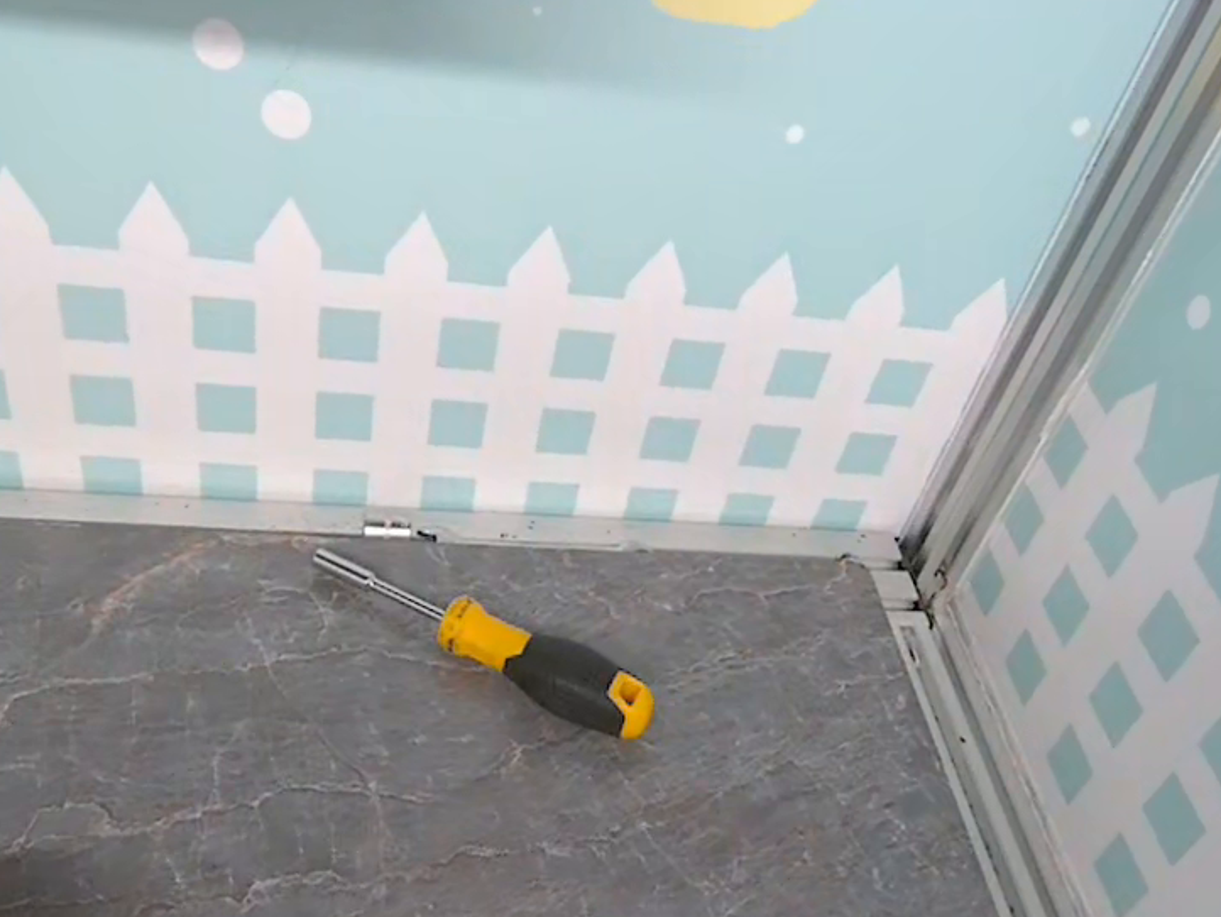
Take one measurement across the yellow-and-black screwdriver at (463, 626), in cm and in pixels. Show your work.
True size ≈ 19.4 cm
Edges: (315, 552), (652, 721)
Apparent size = sqrt((652 - 315)^2 + (721 - 552)^2) = 377 px
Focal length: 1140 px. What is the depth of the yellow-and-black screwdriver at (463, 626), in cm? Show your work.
Depth = focal length * true size / apparent size = 1140 * 19.4 / 377 = 58.7 cm
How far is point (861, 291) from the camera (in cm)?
60.7
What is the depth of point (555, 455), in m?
0.660
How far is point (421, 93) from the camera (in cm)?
51.2
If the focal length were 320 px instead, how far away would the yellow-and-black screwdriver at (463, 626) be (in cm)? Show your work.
Depth = focal length * true size / apparent size = 320 * 19.4 / 377 = 16.5 cm
